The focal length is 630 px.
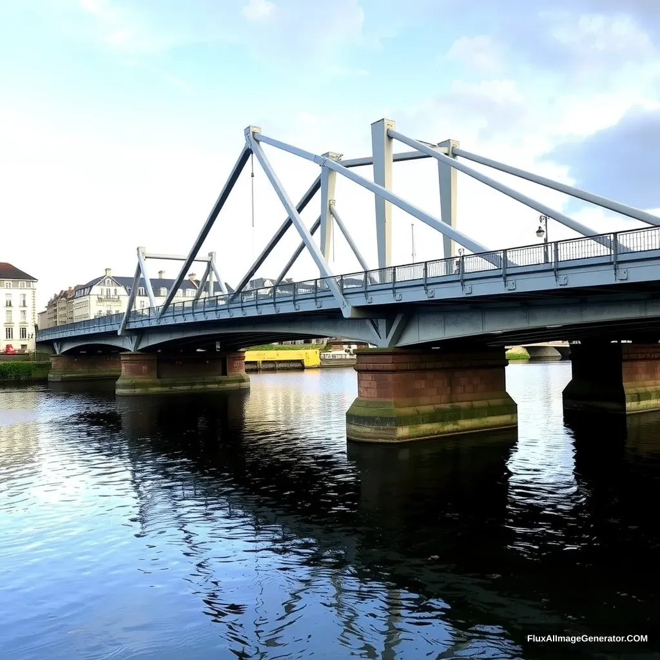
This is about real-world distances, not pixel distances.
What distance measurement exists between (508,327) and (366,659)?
57.9 feet

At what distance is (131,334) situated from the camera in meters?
65.1

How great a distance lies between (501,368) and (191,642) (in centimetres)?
2620

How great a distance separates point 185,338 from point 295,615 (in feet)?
154

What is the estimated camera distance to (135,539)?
16156 mm

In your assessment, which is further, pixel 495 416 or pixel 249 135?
pixel 249 135

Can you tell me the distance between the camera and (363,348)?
101ft

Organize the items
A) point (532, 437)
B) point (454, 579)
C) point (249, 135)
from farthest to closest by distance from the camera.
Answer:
1. point (249, 135)
2. point (532, 437)
3. point (454, 579)

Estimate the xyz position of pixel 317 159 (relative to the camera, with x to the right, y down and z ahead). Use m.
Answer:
(-0.77, -10.40, 38.31)

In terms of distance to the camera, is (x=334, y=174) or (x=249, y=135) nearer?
(x=334, y=174)

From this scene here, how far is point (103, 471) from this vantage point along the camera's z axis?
25.4 meters

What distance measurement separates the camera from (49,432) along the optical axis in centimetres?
3681

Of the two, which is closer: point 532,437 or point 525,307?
point 525,307

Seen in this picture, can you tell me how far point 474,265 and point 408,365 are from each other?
23.0 feet

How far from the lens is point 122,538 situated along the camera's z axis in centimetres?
1627

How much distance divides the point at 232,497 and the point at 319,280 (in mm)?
16393

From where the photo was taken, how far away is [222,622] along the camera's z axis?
11.1 metres

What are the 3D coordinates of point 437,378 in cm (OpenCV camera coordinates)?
(531, 236, 3091)

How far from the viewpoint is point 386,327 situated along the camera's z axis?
30.5 metres

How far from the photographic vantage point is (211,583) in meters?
13.0

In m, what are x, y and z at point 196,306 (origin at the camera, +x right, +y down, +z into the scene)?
(-10.61, -1.87, 49.81)

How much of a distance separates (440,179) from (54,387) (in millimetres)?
59827

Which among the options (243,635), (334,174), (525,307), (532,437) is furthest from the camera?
(334,174)
